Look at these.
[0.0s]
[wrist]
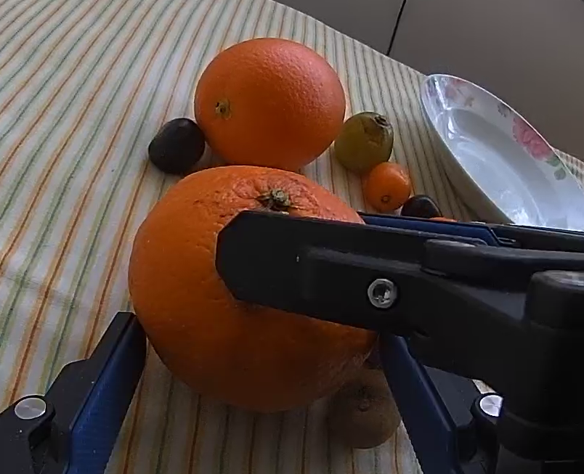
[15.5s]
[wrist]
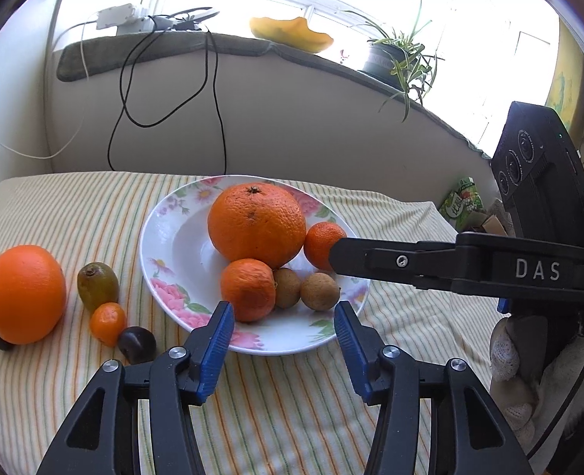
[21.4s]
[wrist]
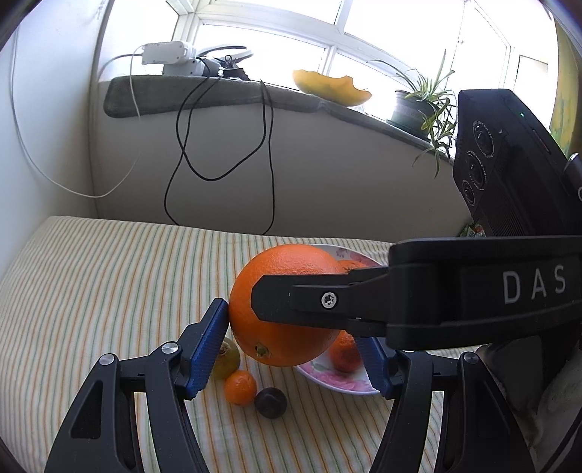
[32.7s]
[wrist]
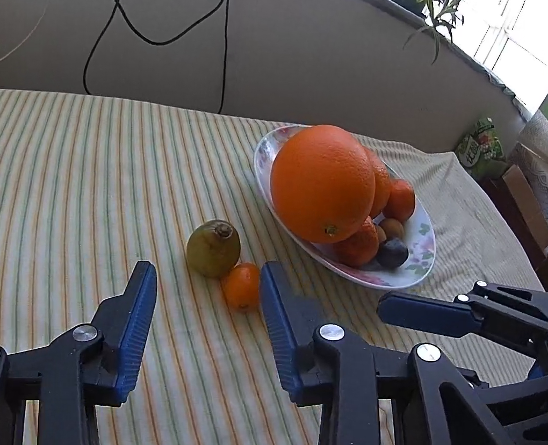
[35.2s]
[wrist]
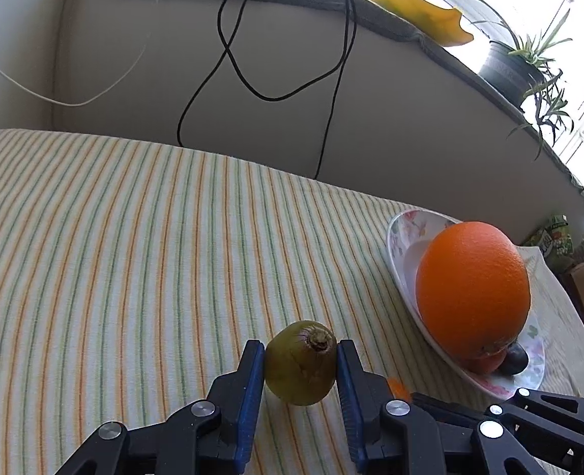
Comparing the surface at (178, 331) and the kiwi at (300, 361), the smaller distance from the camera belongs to the kiwi at (300, 361).
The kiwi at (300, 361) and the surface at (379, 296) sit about 117 millimeters from each other.
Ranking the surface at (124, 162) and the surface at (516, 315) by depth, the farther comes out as the surface at (124, 162).
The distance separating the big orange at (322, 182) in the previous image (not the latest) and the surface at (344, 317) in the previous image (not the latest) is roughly 103 millimeters.
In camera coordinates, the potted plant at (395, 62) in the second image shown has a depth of 311 millimeters.
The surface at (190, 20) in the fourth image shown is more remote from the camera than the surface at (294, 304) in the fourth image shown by 296 millimeters.
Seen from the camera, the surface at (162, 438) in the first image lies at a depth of 121 millimeters.
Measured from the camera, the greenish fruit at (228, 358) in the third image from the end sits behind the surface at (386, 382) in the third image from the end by 83 millimeters.
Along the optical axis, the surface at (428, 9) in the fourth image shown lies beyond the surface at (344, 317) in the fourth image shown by 205 millimeters.
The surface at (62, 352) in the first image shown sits 121 millimeters from the camera.
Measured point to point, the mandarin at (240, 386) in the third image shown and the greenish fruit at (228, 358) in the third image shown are 23 millimeters apart.
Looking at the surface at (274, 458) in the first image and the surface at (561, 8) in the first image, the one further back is the surface at (561, 8) in the first image.
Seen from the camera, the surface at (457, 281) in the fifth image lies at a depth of 129 millimeters.
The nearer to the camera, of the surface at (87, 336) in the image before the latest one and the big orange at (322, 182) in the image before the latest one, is the surface at (87, 336) in the image before the latest one.
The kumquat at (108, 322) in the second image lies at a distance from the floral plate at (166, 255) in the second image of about 64 millimeters.
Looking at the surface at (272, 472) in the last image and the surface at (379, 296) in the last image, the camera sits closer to the surface at (272, 472) in the last image.
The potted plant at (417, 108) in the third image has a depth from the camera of 451 millimeters.
